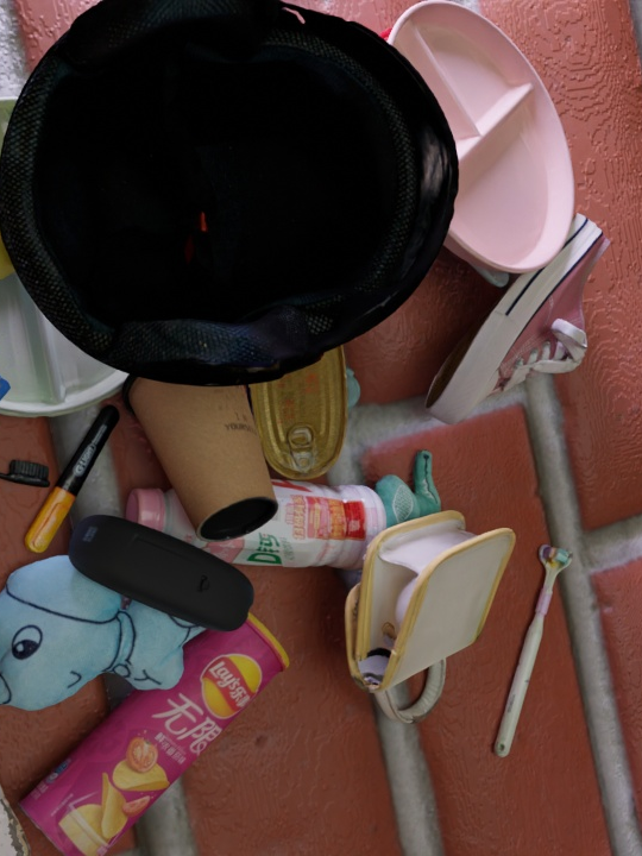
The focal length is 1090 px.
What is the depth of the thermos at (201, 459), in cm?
78.0
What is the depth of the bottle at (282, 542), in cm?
83.5
